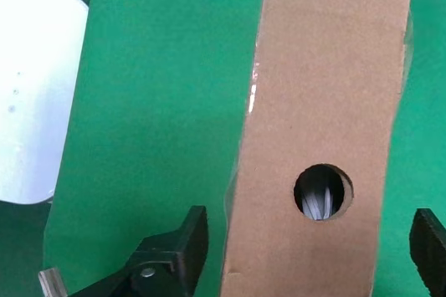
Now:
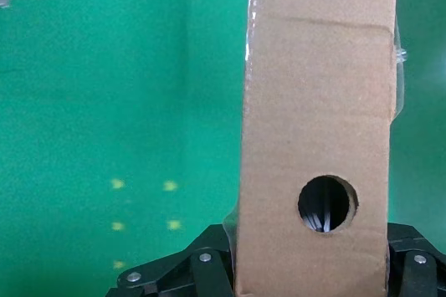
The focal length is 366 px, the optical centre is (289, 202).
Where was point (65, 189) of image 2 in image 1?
[182, 112]
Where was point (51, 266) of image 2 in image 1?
[159, 209]
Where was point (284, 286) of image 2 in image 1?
moved
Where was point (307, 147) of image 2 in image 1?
moved
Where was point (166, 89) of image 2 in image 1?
out of view
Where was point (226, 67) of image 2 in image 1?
out of view
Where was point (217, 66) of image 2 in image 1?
out of view
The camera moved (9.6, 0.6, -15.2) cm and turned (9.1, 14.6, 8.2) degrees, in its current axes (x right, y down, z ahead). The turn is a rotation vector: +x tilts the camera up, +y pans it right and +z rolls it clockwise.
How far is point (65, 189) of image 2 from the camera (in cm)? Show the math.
Match in image 1: (182, 112)
Lens distortion: small
With the camera's turn undone = (182, 112) rotated by (-9.1, -14.6, -8.2) degrees = (65, 190)
Disparity in y = 190 - 189 = 1 px, too small to triangulate
Estimated depth ≈ 51.1 cm
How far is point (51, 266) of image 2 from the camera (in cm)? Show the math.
Match in image 1: (159, 209)
Lens distortion: small
With the camera's turn undone = (159, 209) rotated by (-9.1, -14.6, -8.2) degrees = (44, 302)
Disparity in y = 302 - 266 = 36 px
Pixels from centre = 302 - 202 = 100 px
Depth = (focal length × move down - pixels from centre × move ahead) / disparity = (366 × 0.6 - 100 × (-15.2)) / 36 = (219.6 - (-1520)) / 36 = 1739.6 / 36 = 48.3 cm
